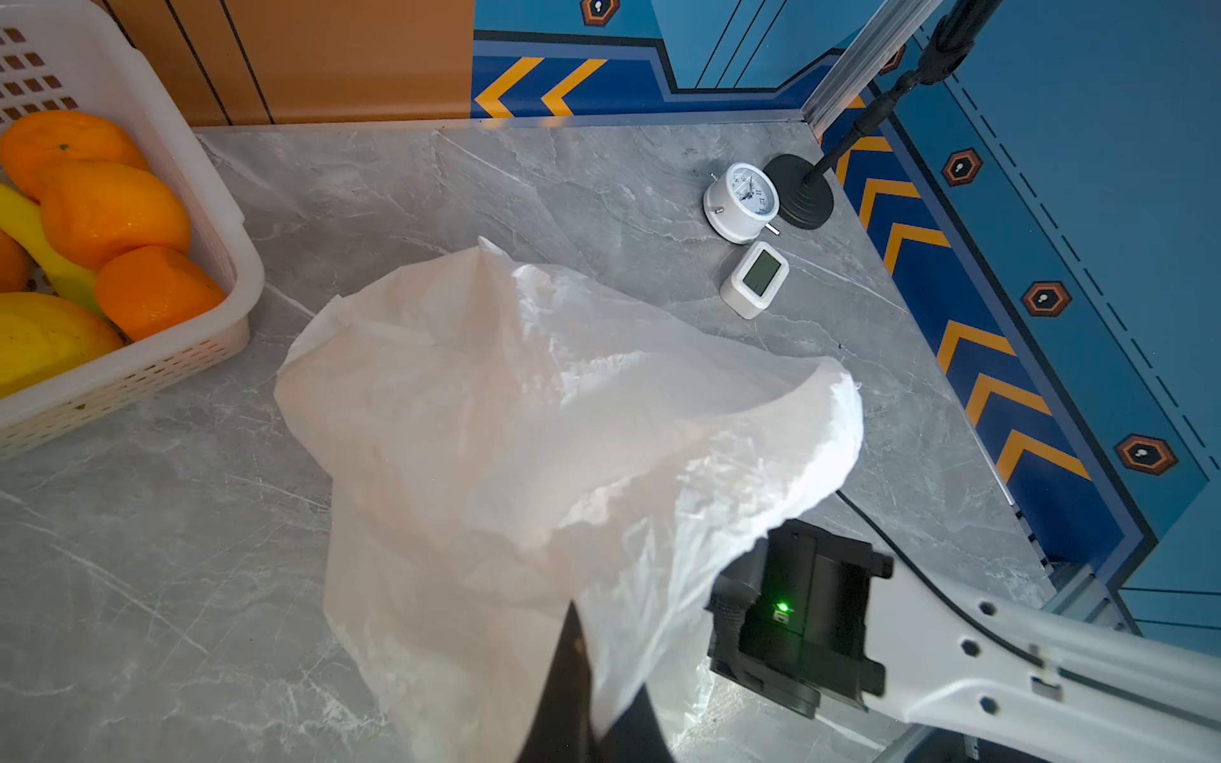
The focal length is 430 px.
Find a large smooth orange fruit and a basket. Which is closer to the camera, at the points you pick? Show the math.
Large smooth orange fruit: pixel (112, 210), depth ≈ 27.6 cm
Basket: pixel (91, 70), depth ≈ 30.6 cm
Comparison: 27.6 < 30.6
Closer to the camera: large smooth orange fruit
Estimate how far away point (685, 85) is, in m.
0.603
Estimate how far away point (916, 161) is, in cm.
63.8
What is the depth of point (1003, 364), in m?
0.601
